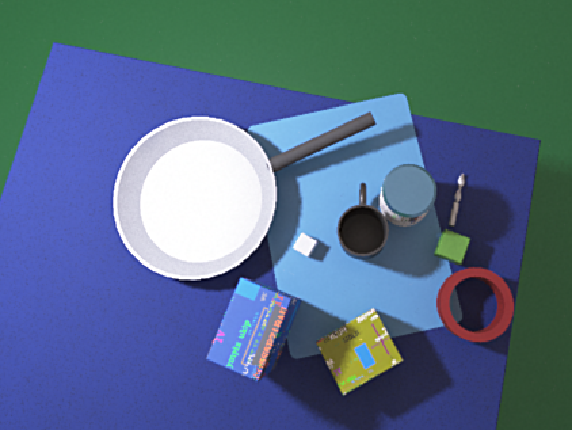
Depth reading at the mug at (362, 229)?
A) 522mm
B) 278mm
C) 977mm
C

How much distance separates the camera from the can at (407, 194)?
A) 1470mm
B) 871mm
B

If I'm looking through this camera, how far away is the point at (491, 288)?
A) 1958mm
B) 949mm
B

Guess how far the point at (372, 324) is from the lens.
A) 453mm
B) 118mm
C) 889mm
D) 231mm
C

From where this photo was taken, how far away is the pan at (203, 194)?
A) 2840mm
B) 1694mm
C) 603mm
D) 1011mm
D

Estimate the distance between the camera and the point at (560, 212).
A) 746mm
B) 3546mm
C) 1626mm
D) 7733mm
C

